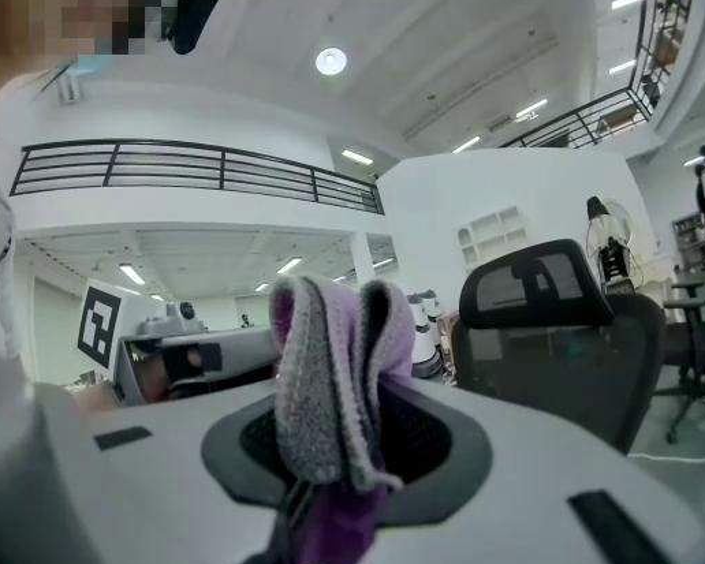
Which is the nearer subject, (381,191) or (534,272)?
(534,272)

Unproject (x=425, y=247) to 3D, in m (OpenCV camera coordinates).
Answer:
(1.247, -0.580, 3.371)

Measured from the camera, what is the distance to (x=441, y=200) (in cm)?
303.9

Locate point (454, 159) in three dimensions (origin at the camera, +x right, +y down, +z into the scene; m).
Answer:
(1.637, -1.970, 2.802)

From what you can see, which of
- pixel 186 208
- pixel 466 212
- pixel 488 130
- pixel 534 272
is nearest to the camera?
pixel 534 272

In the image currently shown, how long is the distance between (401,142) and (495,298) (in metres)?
6.89

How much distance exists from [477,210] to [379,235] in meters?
1.84

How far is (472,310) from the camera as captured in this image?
1.532 ft

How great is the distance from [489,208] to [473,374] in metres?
2.85

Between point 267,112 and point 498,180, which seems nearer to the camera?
point 498,180

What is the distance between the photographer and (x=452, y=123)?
16.878ft

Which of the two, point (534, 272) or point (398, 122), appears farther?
point (398, 122)

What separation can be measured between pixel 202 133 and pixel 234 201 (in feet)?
5.36

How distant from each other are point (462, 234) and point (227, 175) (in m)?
3.52

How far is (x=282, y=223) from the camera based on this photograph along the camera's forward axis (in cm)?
264.7

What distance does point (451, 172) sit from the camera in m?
2.86

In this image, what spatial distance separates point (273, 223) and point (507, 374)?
2773 millimetres

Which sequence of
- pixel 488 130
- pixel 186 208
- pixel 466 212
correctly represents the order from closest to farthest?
pixel 186 208 → pixel 466 212 → pixel 488 130

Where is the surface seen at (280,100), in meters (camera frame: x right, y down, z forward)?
(-1.486, -3.724, 3.256)

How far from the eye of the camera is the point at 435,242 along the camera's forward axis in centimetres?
321.5

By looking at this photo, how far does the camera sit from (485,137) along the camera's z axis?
17.320 ft

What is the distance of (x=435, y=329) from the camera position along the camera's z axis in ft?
9.10

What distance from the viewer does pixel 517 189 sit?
2167 mm
